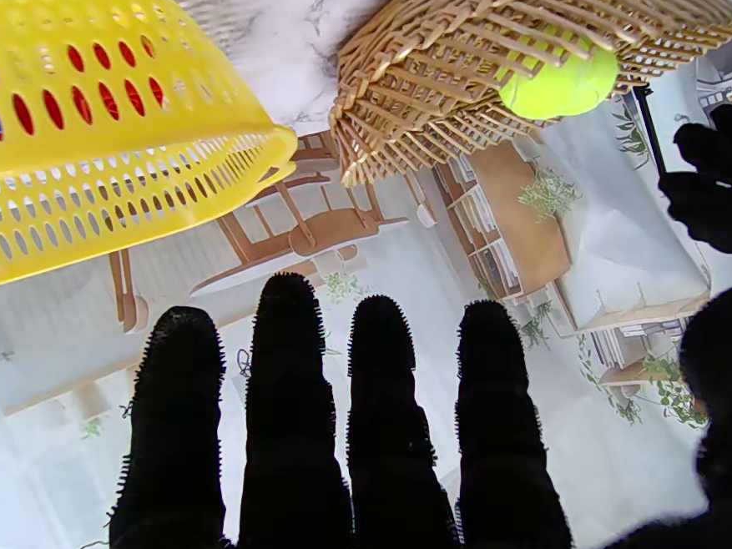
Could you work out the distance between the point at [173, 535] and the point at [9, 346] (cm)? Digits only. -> 58.7
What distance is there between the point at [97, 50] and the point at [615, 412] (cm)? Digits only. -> 116.7
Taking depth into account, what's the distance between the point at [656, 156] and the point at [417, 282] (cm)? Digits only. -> 94.6
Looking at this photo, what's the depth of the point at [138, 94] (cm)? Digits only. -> 14.2
